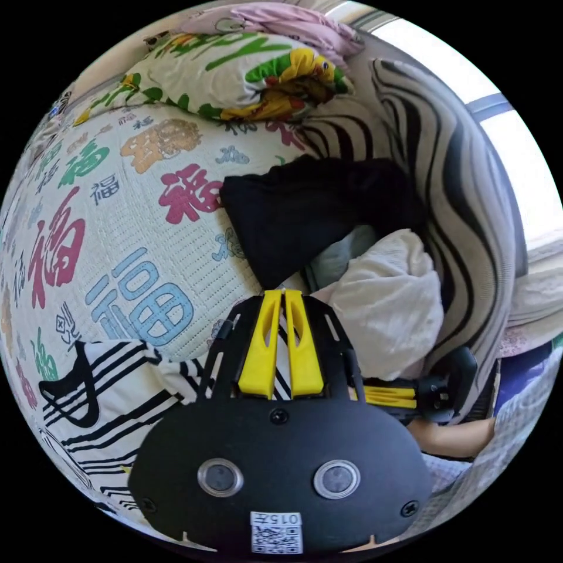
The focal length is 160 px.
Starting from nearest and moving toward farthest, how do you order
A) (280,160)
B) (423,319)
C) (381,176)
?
1. (423,319)
2. (381,176)
3. (280,160)

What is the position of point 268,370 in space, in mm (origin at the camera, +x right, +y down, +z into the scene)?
(-6, 36, 67)

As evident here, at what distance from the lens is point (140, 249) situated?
0.522 ft

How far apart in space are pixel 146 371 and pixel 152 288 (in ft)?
0.338

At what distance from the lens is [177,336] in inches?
6.60

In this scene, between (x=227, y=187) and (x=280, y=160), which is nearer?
(x=227, y=187)

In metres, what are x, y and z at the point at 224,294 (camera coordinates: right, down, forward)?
(-0.074, 0.009, 0.201)

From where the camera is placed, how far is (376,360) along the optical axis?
17.9cm

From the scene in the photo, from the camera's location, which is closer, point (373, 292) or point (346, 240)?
point (373, 292)

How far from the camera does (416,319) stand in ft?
0.493

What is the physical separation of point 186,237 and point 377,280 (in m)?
0.237

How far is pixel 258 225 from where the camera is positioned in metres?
0.207

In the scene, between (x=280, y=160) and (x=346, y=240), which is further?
(x=280, y=160)

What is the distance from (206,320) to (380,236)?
274mm

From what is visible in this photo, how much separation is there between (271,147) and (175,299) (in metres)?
0.350

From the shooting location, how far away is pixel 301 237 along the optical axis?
20.8 cm

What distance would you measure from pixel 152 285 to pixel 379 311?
26.5 cm

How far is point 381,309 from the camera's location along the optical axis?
0.161m

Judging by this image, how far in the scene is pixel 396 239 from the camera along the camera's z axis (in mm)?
168

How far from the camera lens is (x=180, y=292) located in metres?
0.177

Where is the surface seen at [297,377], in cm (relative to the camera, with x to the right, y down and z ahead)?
(0.6, 3.8, 6.4)

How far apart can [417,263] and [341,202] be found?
0.136 metres

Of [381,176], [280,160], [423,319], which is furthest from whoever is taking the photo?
[280,160]
